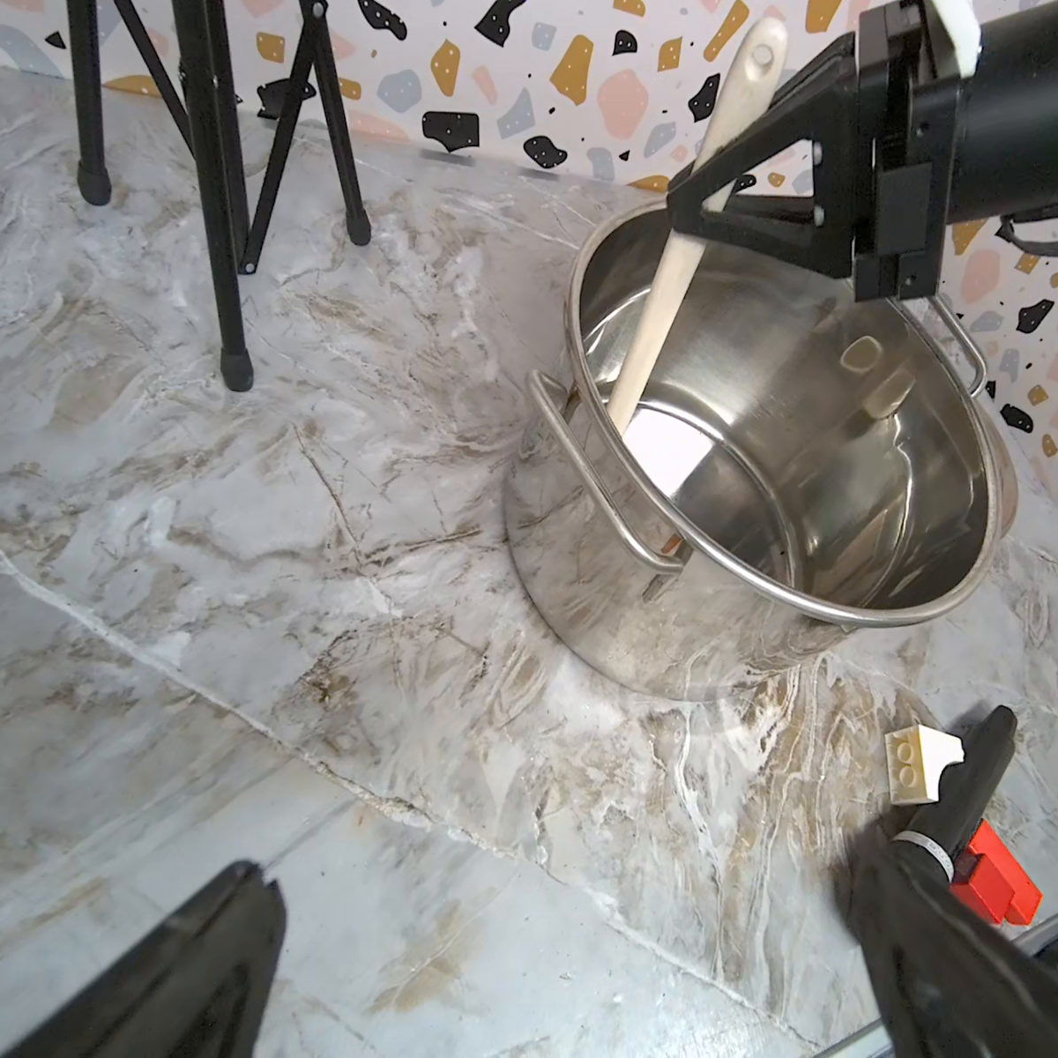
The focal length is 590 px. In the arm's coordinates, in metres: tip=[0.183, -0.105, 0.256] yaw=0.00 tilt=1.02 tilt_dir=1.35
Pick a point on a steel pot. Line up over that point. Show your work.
Steel pot: pixel (577, 584)
Where the gripper would land: (399, 901)
Error right in the image ≈ 0.071 m
Error up in the image ≈ 0.146 m
Image right, in the arm's axes = (cos(yaw), sin(yaw)) = (cos(0.00), sin(0.00)) = (1.000, 0.000)
Image up, in the arm's axes = (-sin(yaw), cos(yaw)) = (0.000, 1.000)
Move = error right · image right + error up · image up = 0.071 · (1.000, 0.000) + 0.146 · (0.000, 1.000) = (0.071, 0.146) m
Goal = tip + move = (0.183, -0.105) + (0.071, 0.146) = (0.254, 0.041) m
Distance to move = √(0.071² + 0.146²) = 0.162 m
Lined up before the move (within 0.02 m)? 0.162 ≥ 0.02, so no
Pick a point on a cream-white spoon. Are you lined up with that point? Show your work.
Cream-white spoon: pixel (667, 302)
Where the gripper would land: (399, 901)
Error right in the image ≈ 0.075 m
Error up in the image ≈ 0.237 m
Image right, in the arm's axes = (cos(yaw), sin(yaw)) = (cos(0.00), sin(0.00)) = (1.000, 0.000)
Image up, in the arm's axes = (-sin(yaw), cos(yaw)) = (0.000, 1.000)
Move = error right · image right + error up · image up = 0.075 · (1.000, 0.000) + 0.237 · (0.000, 1.000) = (0.075, 0.237) m
Goal = tip + move = (0.183, -0.105) + (0.075, 0.237) = (0.258, 0.132) m
Distance to move = √(0.075² + 0.237²) = 0.249 m
Lined up (within 0.02 m)? 0.249 ≥ 0.02, so no
